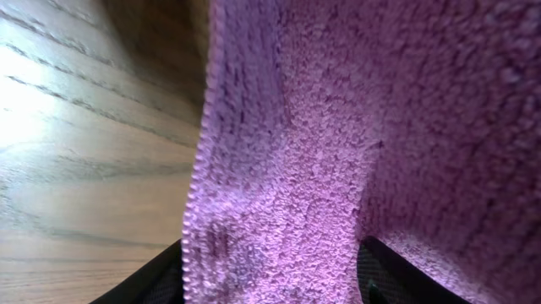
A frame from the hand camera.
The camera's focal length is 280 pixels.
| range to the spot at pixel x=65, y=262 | 0.136 m. |
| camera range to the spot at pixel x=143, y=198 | 0.127 m. |
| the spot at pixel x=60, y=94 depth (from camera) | 0.082 m. |
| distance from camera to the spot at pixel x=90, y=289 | 0.162 m. |
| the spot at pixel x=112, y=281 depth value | 0.166 m. |
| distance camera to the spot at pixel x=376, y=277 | 0.065 m. |
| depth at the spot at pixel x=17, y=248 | 0.117 m. |
